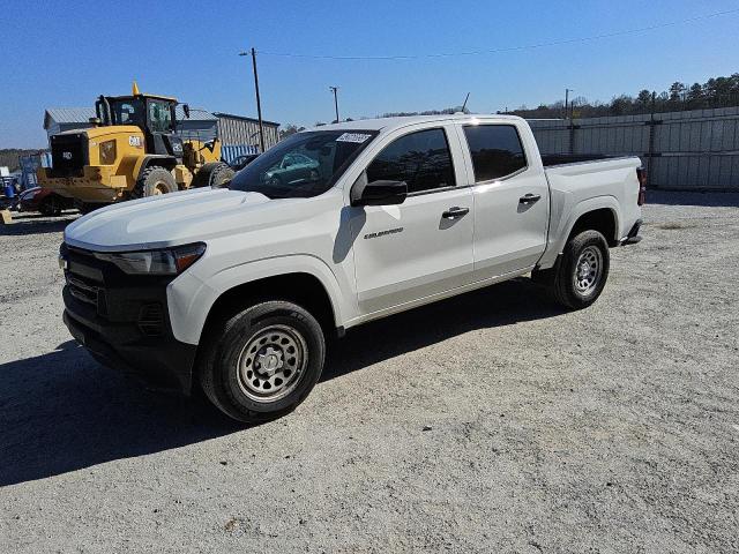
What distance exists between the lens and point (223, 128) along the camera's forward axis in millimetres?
59531

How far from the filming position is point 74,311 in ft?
13.3

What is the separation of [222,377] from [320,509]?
3.62 ft

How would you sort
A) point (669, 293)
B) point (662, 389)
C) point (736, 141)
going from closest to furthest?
point (662, 389), point (669, 293), point (736, 141)

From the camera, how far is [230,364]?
12.3ft

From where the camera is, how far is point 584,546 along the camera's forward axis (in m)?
2.72

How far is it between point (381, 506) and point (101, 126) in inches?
627

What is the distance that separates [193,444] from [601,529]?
97.1 inches

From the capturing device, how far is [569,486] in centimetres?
318

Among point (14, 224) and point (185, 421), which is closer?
point (185, 421)

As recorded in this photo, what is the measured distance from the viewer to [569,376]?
459 cm

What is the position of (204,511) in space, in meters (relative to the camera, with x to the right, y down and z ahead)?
(-0.87, 1.25, 3.13)

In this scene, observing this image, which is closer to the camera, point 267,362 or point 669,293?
point 267,362

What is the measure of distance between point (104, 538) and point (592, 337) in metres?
4.25

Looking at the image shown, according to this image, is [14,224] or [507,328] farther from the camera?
[14,224]

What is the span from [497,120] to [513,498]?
11.4 ft

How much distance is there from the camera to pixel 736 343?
16.8ft

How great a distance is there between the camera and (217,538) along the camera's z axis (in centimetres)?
291

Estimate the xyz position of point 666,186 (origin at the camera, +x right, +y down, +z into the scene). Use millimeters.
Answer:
(9115, -2779, 18109)

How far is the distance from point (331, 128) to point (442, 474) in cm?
308

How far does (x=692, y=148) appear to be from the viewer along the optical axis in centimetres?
1733

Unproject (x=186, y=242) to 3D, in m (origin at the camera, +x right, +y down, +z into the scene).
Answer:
(-1.10, -0.20, 3.55)

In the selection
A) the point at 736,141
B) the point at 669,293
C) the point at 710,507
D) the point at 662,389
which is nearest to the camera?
the point at 710,507
